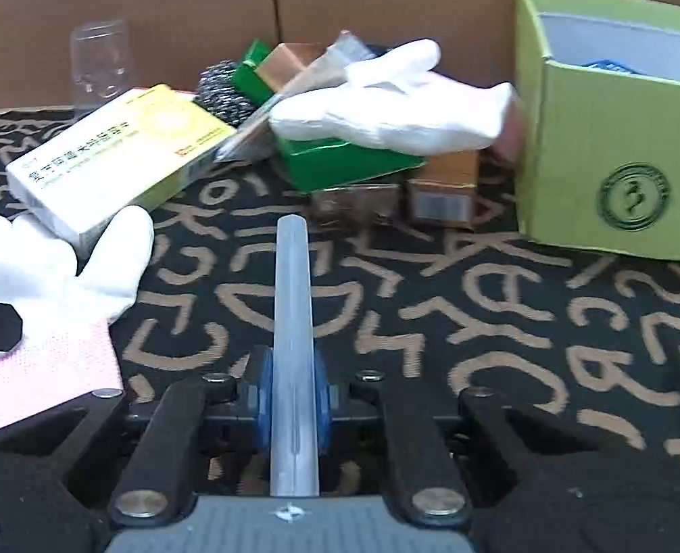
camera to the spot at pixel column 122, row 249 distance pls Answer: 21.5 cm
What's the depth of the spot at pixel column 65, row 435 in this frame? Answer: 7.6 cm
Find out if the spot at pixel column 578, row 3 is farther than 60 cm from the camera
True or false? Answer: false
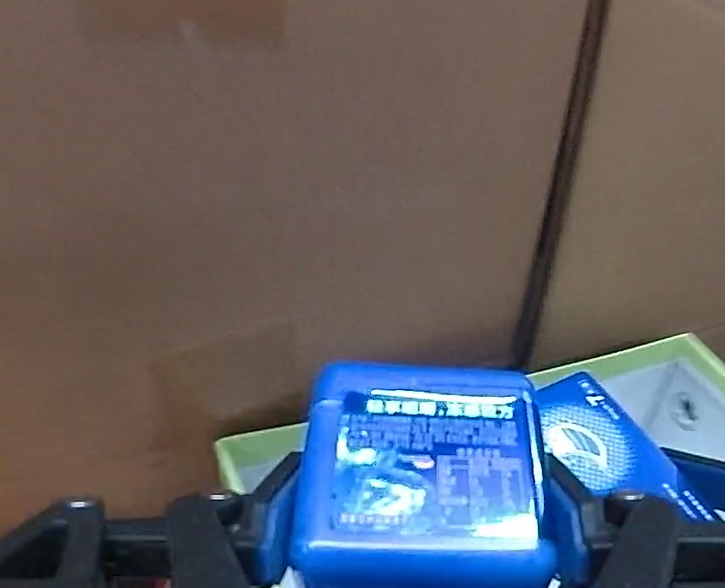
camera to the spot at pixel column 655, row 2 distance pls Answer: 27.7 cm
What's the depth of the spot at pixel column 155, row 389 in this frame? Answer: 27.7 cm
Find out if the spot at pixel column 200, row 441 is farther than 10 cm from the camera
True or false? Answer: true
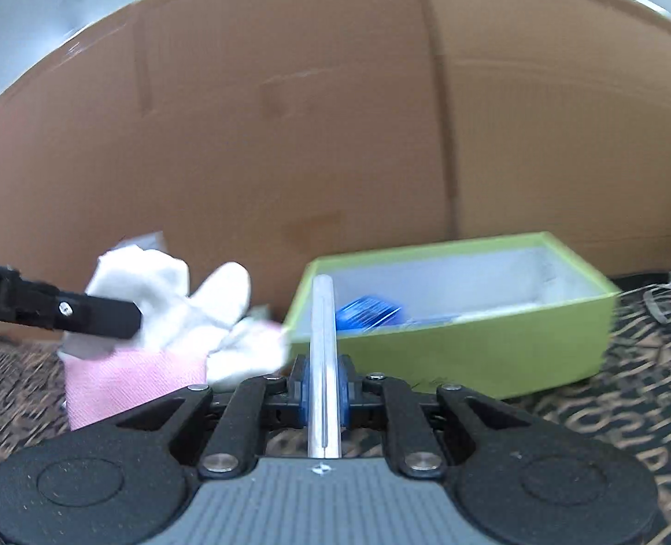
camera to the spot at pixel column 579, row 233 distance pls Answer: 42.0 cm
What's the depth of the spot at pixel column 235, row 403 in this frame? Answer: 8.1 cm
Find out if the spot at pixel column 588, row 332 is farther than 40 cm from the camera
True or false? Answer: false
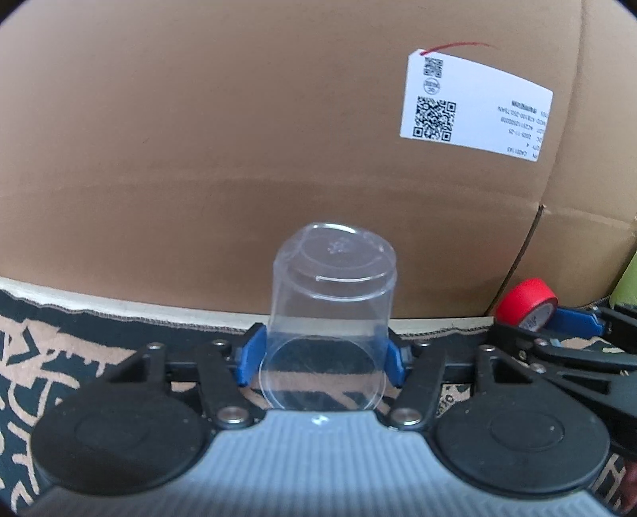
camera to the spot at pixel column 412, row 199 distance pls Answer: 13.2 cm
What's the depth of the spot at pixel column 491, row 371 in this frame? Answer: 7.7 cm
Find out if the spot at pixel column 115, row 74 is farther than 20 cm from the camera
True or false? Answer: false
